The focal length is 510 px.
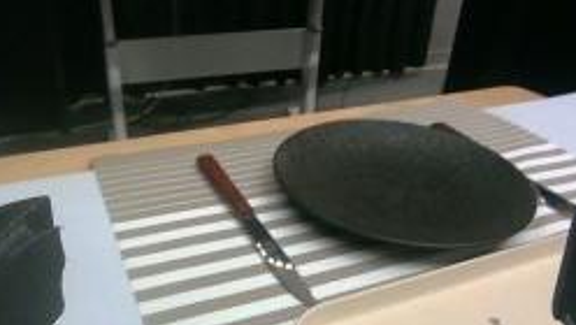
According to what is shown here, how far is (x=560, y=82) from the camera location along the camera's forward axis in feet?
4.70

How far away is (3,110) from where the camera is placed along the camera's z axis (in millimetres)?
1734

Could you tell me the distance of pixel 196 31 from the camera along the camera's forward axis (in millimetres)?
2091

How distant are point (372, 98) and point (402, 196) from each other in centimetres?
213.2

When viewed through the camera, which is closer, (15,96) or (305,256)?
(305,256)

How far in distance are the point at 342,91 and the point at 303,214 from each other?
221.2 cm

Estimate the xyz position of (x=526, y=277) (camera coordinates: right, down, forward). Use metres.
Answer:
(0.158, 0.077, 0.339)

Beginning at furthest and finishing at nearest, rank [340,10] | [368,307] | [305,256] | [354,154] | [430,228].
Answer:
1. [340,10]
2. [354,154]
3. [430,228]
4. [305,256]
5. [368,307]

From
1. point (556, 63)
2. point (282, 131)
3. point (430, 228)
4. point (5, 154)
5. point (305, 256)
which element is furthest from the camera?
point (5, 154)

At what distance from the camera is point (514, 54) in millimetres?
1587

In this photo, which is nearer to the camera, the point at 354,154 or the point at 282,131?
the point at 354,154

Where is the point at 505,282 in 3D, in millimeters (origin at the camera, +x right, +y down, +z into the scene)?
(142, 79, 333)

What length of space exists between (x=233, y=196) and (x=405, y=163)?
0.16 metres

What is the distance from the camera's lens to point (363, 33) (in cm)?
262.9

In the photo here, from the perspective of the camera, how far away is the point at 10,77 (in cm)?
165.7

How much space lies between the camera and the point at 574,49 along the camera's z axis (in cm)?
138.2

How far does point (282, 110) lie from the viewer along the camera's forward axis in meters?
2.26

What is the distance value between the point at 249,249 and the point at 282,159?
103mm

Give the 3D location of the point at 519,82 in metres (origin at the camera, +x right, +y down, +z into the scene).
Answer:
(0.697, -0.239, 1.584)

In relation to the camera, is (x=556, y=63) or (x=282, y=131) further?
(x=556, y=63)

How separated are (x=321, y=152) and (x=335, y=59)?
2238 mm

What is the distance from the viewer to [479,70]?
167.0cm

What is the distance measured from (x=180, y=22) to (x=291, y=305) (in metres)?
1.89
